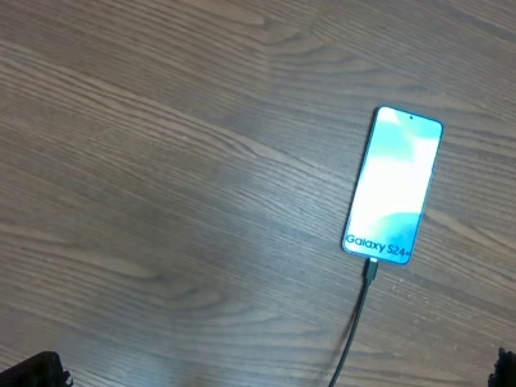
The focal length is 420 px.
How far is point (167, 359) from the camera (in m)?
0.426
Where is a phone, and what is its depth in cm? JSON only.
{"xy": [404, 134], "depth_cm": 43.2}
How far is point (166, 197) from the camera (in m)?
0.420
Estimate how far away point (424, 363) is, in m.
0.452
